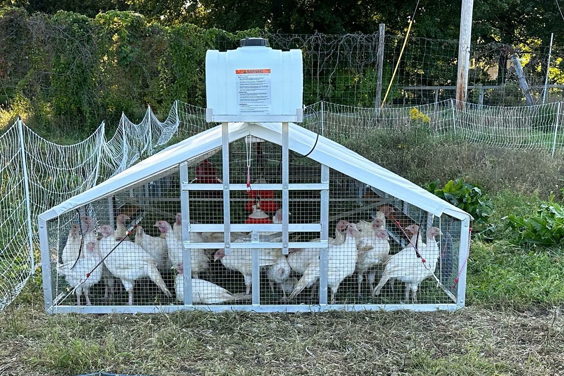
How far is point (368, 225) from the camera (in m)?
4.96
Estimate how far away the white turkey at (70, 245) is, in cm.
433.6
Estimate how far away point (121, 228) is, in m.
4.86
